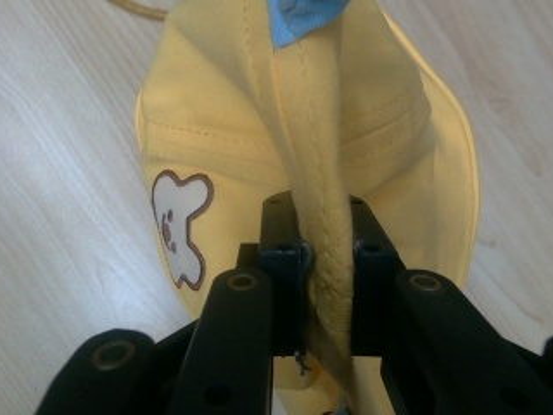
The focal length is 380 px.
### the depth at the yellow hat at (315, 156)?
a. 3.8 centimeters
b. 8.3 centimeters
b.

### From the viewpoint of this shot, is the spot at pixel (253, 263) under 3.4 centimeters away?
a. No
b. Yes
a.

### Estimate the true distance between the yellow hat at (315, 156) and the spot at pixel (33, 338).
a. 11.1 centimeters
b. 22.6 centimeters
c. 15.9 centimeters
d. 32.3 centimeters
b.

